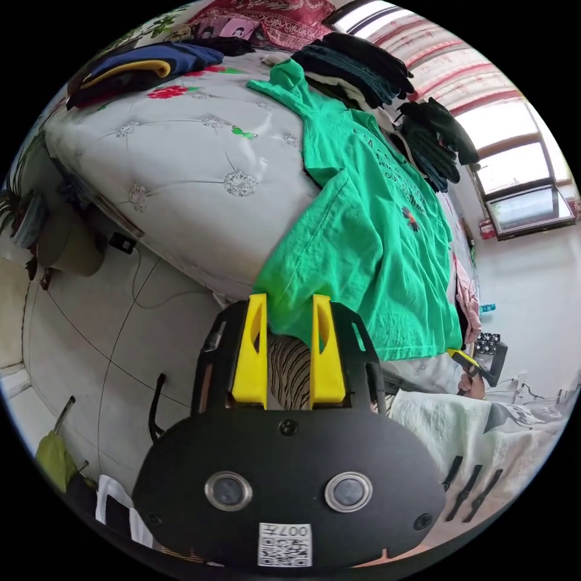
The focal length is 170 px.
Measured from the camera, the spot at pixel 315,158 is 21.3 centimetres away.
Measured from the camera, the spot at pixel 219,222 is 15.0 centimetres away.
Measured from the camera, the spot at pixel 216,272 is 19.5 centimetres away.
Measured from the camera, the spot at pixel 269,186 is 17.1 centimetres away.
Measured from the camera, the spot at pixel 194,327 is 82.9 centimetres away.
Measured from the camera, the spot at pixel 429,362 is 33.5 centimetres away.
